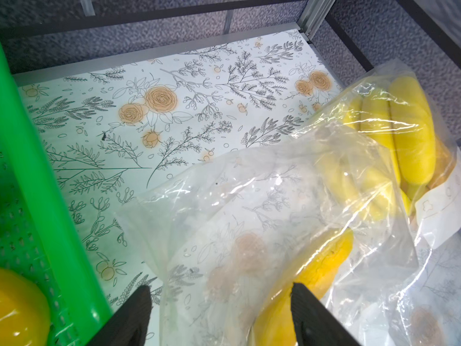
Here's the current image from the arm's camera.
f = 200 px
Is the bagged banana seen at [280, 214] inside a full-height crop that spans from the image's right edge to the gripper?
yes
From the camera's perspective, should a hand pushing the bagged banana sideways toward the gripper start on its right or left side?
right
